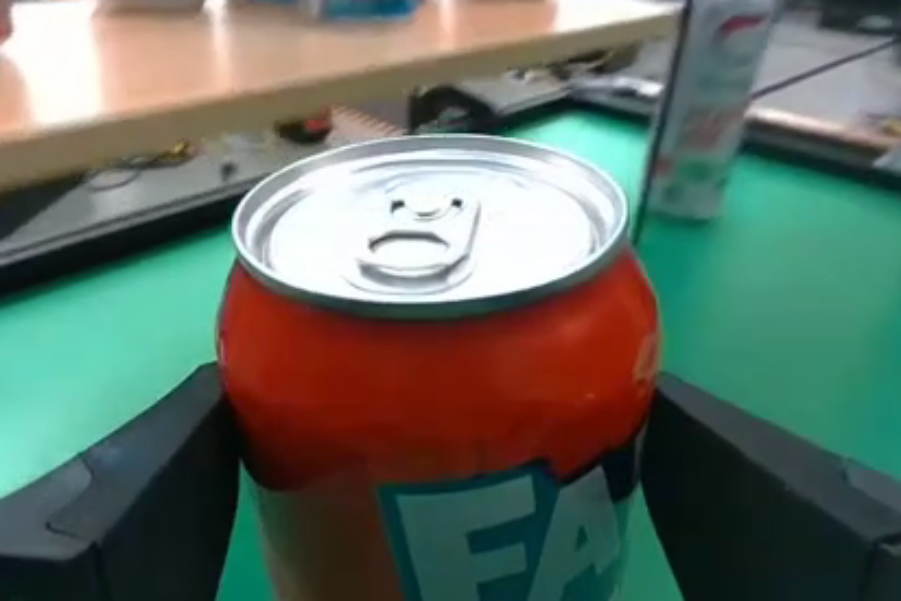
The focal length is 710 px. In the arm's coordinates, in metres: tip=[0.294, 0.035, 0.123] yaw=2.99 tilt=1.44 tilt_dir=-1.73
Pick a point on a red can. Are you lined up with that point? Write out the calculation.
Red can: at (438, 337)
Going straight down, the gripper lands at: (439, 398)
Gap right in the image ~ -0.005 m
Gap up in the image ~ -0.024 m, after correcting for the viewing angle (in raw pixels, the point is above the landing spot)
Image right, in the arm's axes = (cos(yaw), sin(yaw)) = (cos(2.99), sin(2.99)) = (-0.989, 0.151)
Image up, in the arm's axes = (-sin(yaw), cos(yaw)) = (-0.151, -0.989)
Move = gap right * image right + gap up * image up = -0.005 * (-0.989, 0.151) + (-0.024) * (-0.151, -0.989) = (0.009, 0.023) m
Target = tip + move = (0.294, 0.035) + (0.009, 0.023) = (0.303, 0.058) m
Length of the move = sqrt(0.009**2 + 0.023**2) = 0.025 m
Lined up (within 0.02 m)? 0.025 >= 0.02, so no
